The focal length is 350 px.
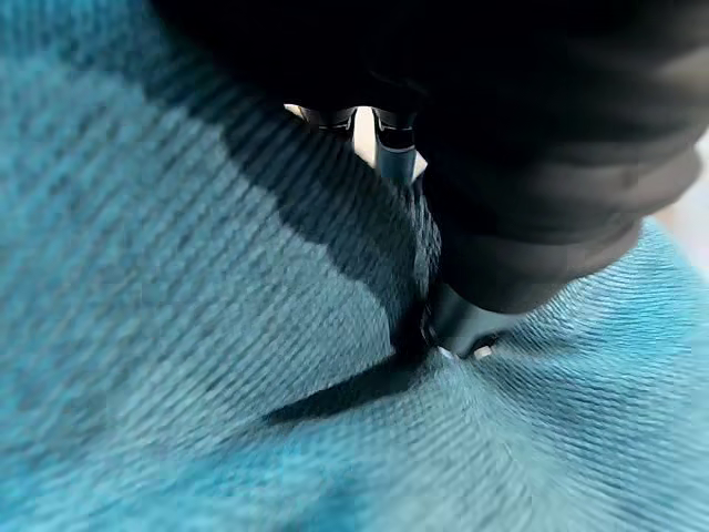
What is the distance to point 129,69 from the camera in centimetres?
6.4

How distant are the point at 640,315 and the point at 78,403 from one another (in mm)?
140

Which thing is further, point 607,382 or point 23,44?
point 607,382

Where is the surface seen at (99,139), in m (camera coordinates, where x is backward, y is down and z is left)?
(-0.064, -0.027, 0.048)

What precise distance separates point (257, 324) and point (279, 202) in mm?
30

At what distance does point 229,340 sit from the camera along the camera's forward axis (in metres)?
0.083

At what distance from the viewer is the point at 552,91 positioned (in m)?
0.038

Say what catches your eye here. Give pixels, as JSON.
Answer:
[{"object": "blue fabric", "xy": [221, 334]}]

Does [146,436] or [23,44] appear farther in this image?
[146,436]

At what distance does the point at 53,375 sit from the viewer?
0.066 m

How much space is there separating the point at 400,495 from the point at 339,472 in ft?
0.045

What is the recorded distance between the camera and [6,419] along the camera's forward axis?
63 mm

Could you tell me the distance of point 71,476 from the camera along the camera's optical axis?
71 millimetres

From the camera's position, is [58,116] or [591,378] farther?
[591,378]

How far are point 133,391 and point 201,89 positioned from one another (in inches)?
2.56

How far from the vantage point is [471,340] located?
0.291 ft

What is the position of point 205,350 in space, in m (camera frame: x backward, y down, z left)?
(-0.081, 0.015, 0.037)

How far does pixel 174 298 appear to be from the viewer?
0.247 feet
